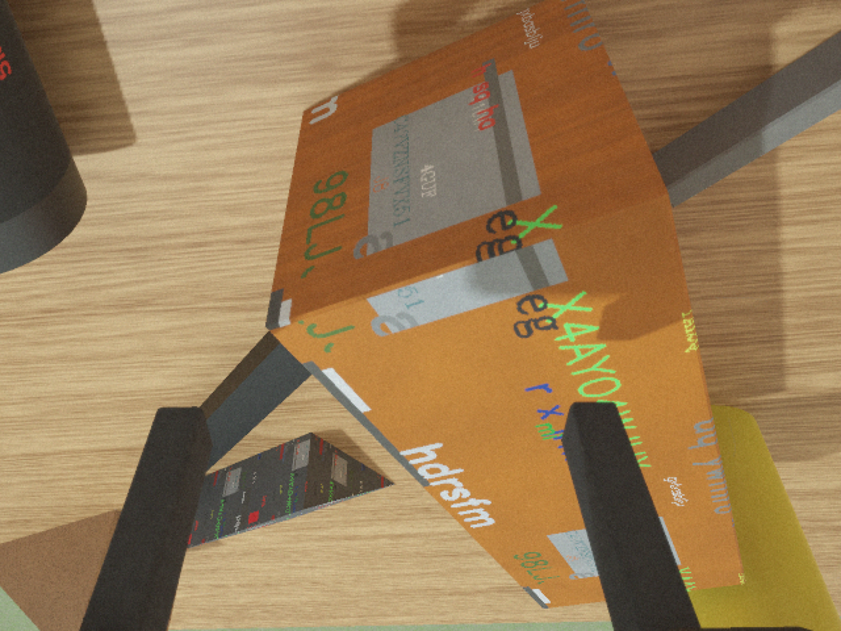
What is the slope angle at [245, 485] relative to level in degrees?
90

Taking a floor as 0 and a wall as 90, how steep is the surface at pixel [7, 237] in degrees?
41

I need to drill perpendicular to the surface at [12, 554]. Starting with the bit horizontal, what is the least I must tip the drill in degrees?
0

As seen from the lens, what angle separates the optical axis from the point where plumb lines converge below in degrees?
49

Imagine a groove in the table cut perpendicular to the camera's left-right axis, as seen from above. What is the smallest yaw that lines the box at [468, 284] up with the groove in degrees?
23

